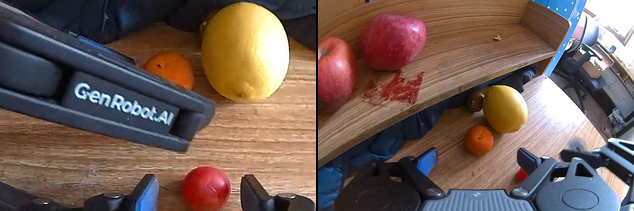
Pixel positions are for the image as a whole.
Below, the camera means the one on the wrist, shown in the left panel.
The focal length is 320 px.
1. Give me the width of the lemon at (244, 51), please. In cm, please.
5.3 centimetres
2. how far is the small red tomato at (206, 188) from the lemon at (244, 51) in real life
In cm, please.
7.7 centimetres
